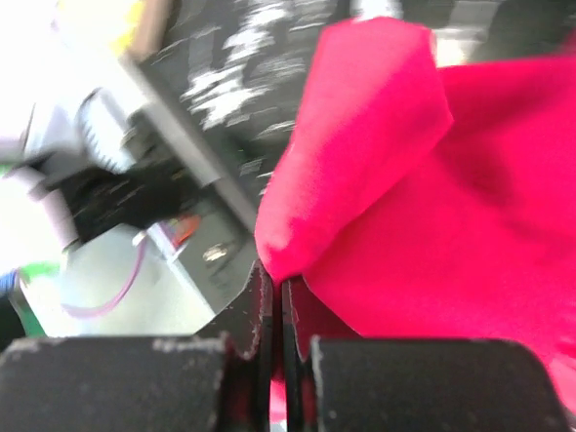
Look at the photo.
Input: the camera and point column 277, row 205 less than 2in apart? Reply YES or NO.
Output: NO
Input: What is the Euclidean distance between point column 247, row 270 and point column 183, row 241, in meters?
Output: about 0.097m
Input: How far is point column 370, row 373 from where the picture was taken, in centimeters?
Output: about 3.2cm
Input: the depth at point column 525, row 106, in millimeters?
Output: about 227mm
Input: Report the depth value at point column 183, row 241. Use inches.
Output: about 17.5in
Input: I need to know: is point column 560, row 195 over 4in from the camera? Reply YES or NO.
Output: YES
